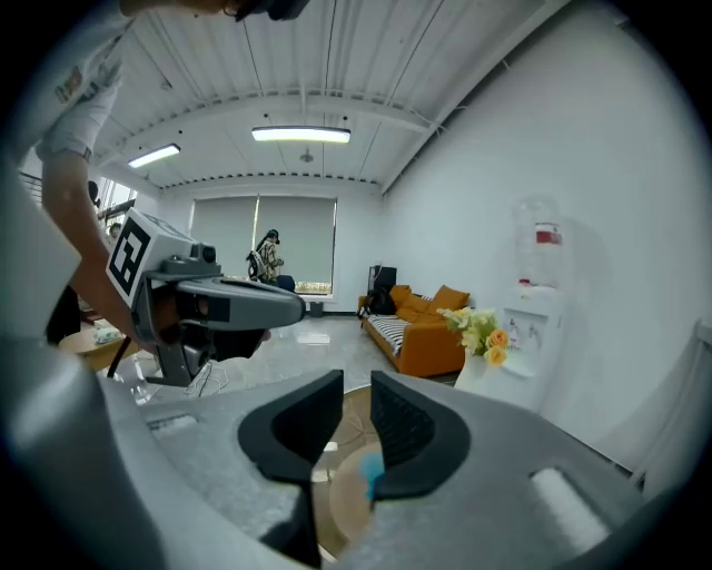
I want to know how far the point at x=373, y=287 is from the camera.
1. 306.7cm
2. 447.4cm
1.
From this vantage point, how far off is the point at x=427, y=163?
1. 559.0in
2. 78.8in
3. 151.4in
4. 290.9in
2.
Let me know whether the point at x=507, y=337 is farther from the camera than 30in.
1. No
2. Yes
1.
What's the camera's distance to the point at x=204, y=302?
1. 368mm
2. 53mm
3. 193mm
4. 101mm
4.
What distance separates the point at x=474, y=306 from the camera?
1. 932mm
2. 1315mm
2.
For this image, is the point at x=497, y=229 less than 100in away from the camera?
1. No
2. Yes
2.
